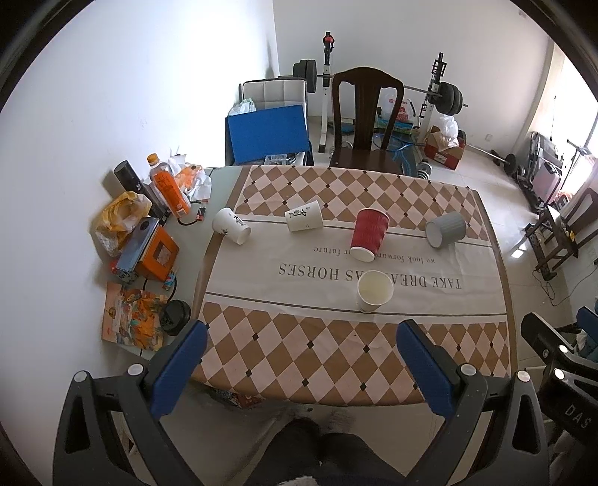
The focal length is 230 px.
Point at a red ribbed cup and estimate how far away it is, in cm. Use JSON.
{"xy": [368, 233], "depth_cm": 52.1}
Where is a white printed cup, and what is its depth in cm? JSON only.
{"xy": [227, 223], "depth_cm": 56.7}
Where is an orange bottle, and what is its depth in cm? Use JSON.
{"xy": [177, 201], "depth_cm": 61.1}
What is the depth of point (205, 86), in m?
0.784
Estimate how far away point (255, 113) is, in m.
1.100
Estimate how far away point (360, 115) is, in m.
1.148
